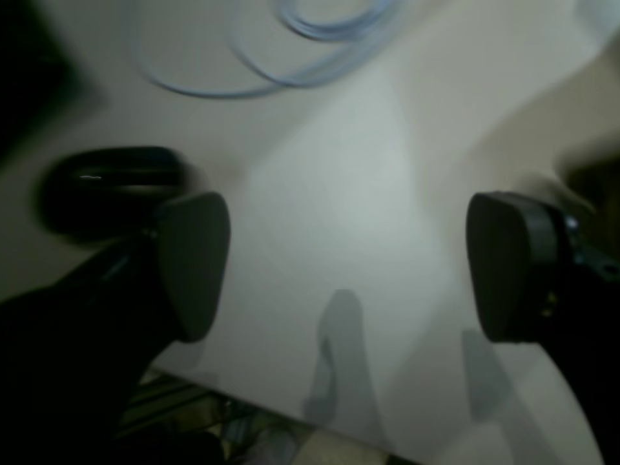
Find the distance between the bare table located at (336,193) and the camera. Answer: 244 millimeters.
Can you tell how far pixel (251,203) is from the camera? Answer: 260 millimeters.
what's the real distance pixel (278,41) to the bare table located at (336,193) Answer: 151 millimeters.
